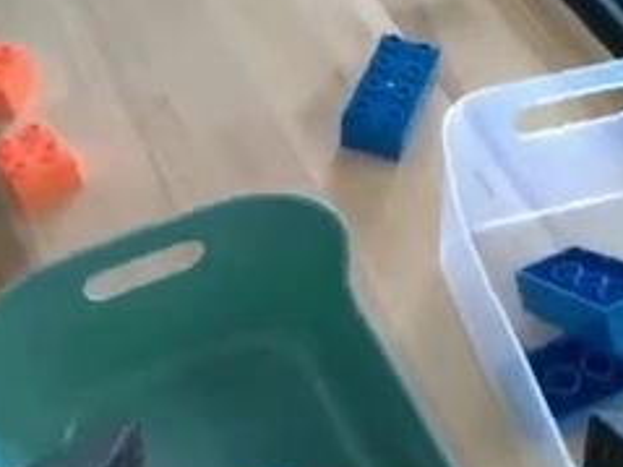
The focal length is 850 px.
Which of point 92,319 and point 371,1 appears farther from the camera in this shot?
point 371,1

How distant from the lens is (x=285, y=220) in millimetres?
316

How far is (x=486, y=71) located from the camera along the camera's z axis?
466 millimetres

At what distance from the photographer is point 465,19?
490 mm

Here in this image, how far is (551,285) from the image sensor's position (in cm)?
34.3

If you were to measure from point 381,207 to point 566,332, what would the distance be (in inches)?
4.42

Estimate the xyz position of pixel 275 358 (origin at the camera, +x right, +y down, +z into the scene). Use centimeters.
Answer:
(-1.6, 5.4, 35.9)

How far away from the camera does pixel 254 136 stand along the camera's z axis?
0.44 meters

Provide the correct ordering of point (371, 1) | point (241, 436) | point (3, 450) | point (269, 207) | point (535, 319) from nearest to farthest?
point (3, 450), point (269, 207), point (241, 436), point (535, 319), point (371, 1)

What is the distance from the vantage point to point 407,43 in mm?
453

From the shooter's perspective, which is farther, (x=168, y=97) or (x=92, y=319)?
(x=168, y=97)

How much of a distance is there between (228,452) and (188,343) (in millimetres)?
49

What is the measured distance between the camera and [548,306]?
0.35 m

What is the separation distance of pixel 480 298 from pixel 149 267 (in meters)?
0.14

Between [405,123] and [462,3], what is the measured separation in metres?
0.12

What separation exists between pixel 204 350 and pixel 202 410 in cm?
2.6

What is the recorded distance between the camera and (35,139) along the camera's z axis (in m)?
0.41

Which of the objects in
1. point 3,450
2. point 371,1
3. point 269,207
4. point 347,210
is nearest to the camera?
point 3,450

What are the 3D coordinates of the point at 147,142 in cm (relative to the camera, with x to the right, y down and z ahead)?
(-8.4, -4.6, 43.6)

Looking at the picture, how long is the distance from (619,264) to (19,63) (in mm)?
311

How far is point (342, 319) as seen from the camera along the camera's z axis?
1.087ft

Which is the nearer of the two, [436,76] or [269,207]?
[269,207]

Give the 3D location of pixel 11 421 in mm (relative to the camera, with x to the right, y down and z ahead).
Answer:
(-109, 68, 299)
